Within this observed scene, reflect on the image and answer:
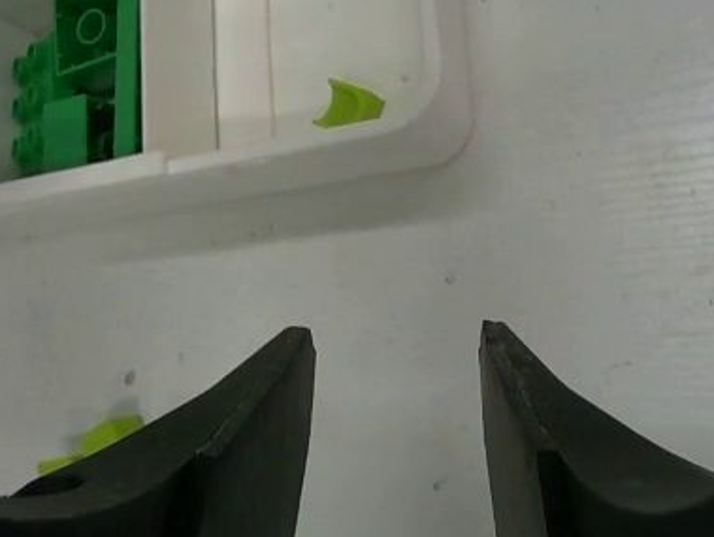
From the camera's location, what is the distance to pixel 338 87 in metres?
0.238

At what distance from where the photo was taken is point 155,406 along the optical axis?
0.278 m

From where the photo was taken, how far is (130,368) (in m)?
0.284

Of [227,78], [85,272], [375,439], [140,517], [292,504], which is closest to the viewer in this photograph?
[140,517]

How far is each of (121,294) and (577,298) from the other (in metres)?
0.170

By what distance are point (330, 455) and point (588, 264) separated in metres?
0.103

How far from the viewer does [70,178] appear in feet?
0.718

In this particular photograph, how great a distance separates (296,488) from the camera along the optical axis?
0.128 m

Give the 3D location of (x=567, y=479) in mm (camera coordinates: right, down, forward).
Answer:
(21, 21, 72)

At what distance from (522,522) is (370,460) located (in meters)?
0.158

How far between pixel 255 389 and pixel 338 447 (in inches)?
5.49

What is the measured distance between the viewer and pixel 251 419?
0.099 metres

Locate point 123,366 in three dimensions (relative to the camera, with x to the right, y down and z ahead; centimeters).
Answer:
(-8.6, 3.6, 28.5)

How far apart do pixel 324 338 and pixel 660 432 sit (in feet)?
0.355

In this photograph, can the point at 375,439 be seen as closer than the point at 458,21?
No

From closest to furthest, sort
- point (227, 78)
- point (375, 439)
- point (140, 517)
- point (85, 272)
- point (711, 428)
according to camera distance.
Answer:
1. point (140, 517)
2. point (711, 428)
3. point (375, 439)
4. point (227, 78)
5. point (85, 272)

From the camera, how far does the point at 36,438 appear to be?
301 millimetres

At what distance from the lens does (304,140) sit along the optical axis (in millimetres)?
188

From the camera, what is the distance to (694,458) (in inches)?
7.74

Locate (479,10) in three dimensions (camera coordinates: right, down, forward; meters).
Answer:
(0.039, -0.083, 0.234)

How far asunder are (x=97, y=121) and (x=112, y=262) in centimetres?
5.8

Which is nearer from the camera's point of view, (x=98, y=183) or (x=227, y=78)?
(x=98, y=183)

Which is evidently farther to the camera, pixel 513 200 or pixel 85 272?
pixel 85 272
